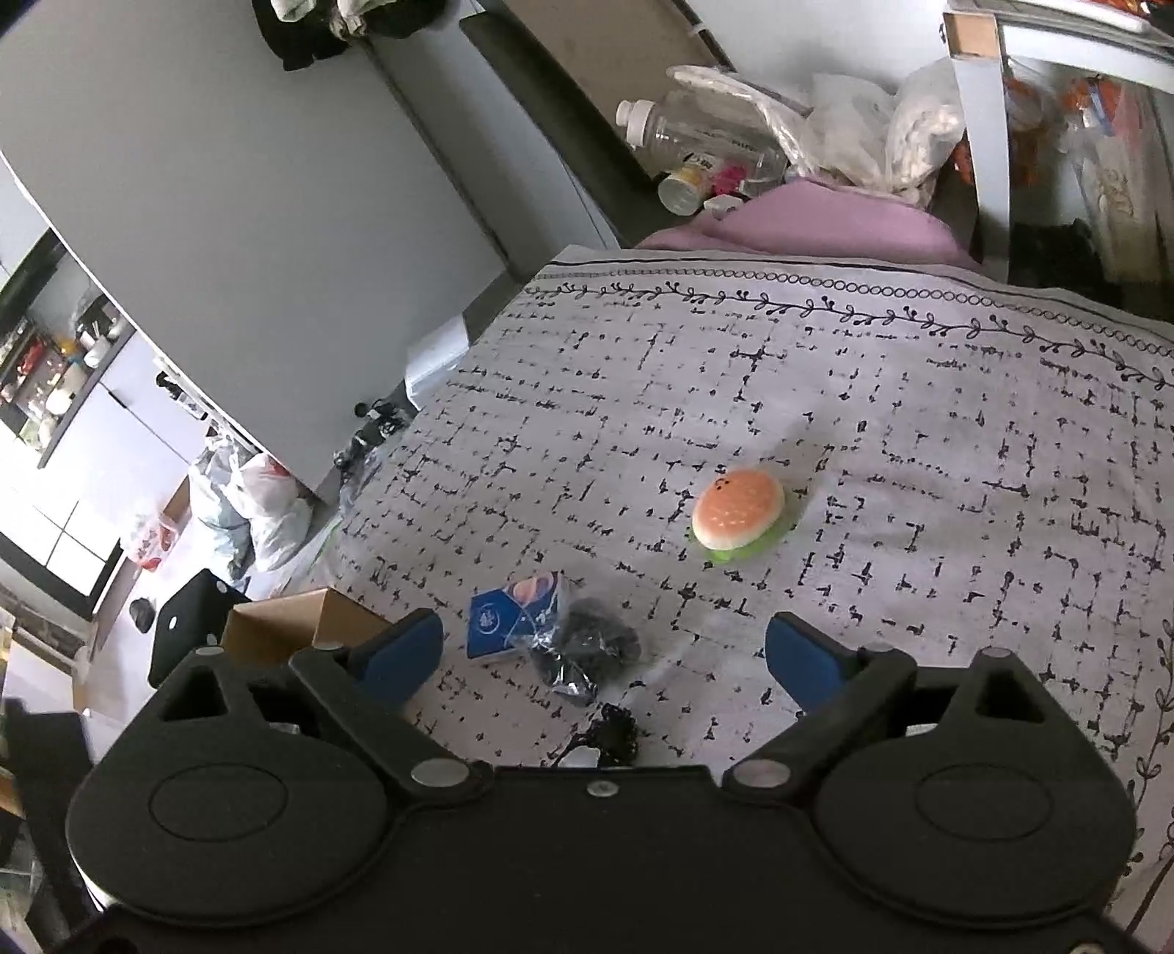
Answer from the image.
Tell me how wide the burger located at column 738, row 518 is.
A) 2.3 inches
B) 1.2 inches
A)
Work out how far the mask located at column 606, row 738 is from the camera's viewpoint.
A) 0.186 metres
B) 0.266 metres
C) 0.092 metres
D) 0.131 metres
B)
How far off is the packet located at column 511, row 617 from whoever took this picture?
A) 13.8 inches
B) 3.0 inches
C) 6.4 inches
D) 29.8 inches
A)
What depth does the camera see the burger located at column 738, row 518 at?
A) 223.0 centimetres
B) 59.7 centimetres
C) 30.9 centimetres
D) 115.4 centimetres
C)
